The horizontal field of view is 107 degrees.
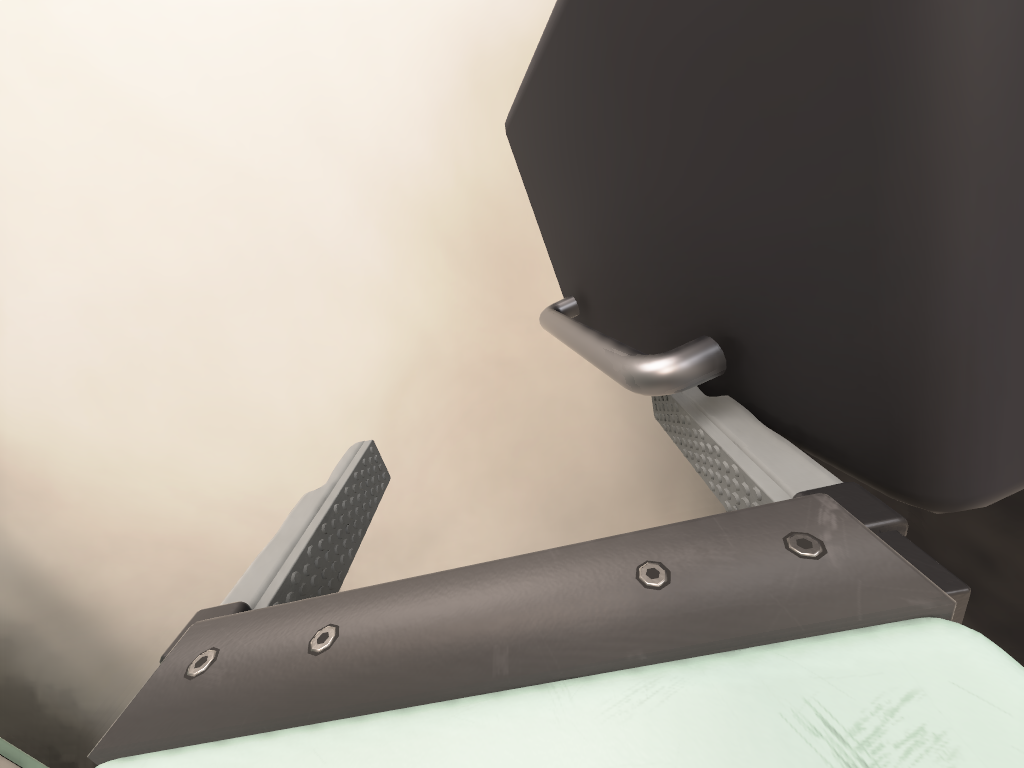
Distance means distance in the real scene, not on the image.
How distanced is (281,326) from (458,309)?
0.204m

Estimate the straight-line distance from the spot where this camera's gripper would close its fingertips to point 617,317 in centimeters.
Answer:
7.3

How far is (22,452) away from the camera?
43.4 cm

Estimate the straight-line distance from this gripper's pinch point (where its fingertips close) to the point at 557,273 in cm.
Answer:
13.2

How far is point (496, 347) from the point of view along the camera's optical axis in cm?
48.6

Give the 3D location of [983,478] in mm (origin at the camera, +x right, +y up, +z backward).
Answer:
(81, -16, -65)

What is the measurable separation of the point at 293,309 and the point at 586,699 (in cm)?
48.4

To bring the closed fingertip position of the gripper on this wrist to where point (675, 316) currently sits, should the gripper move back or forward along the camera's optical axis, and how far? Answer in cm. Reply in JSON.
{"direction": "back", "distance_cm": 2.6}

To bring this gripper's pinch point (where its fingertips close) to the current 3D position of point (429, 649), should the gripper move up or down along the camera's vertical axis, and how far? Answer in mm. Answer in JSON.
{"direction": "down", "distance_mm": 19}

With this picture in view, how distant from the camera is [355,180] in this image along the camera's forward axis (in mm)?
404

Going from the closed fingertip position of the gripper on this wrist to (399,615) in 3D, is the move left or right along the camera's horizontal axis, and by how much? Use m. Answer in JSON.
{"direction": "left", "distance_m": 0.018}

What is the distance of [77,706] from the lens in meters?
0.552

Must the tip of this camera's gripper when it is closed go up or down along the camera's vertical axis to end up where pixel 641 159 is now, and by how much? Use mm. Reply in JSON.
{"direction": "up", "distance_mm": 80}

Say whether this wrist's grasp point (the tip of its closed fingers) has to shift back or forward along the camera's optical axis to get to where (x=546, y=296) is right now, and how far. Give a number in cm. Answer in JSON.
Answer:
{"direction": "forward", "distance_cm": 32.4}

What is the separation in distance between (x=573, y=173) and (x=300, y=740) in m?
0.176

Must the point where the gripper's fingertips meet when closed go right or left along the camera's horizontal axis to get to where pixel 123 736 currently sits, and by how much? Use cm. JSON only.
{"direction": "left", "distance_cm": 5.4}

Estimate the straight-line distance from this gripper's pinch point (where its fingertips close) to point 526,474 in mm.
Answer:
417

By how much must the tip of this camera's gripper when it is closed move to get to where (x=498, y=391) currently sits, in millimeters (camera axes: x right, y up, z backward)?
(-18, 8, -353)

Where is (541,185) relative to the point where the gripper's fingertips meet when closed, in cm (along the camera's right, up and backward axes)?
(1.5, 12.2, -4.7)

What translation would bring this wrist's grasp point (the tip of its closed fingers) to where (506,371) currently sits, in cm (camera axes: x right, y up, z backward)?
(-0.7, 3.4, -34.6)
